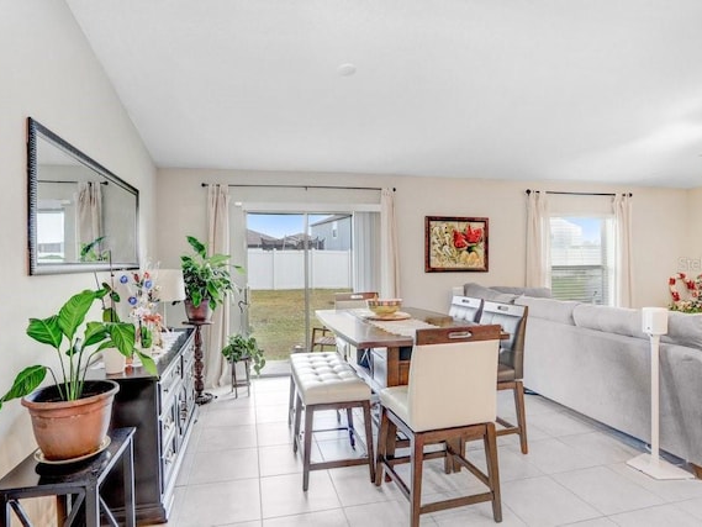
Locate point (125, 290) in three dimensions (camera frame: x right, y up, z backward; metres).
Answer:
(-1.47, -0.18, -2.79)

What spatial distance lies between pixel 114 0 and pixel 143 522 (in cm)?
274

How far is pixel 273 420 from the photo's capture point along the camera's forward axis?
3629mm

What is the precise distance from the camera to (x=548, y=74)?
3063 millimetres

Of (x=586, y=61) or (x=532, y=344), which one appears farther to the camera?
(x=532, y=344)

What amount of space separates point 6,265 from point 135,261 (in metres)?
1.98

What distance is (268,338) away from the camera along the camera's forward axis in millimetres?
5026

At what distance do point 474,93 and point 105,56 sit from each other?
2636 millimetres

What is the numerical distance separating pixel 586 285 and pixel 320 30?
205 inches

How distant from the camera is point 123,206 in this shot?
3250 mm

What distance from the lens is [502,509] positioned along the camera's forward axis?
228 centimetres

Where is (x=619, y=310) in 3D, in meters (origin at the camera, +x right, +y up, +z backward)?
(1.97, -0.34, -3.07)

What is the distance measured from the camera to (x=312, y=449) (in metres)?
3.03

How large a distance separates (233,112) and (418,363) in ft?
8.78

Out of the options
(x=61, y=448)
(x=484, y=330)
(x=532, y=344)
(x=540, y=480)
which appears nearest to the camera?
(x=61, y=448)

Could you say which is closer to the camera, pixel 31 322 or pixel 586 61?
pixel 31 322

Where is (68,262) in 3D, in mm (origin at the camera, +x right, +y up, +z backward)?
(-1465, 7, -2217)

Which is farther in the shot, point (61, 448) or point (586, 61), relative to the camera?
point (586, 61)

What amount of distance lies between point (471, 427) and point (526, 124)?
2.99 metres

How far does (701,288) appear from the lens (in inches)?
230

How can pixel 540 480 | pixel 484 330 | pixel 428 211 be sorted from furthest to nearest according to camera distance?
pixel 428 211 > pixel 540 480 > pixel 484 330

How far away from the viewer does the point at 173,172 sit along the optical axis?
4.70m

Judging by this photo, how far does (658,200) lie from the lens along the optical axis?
610 centimetres
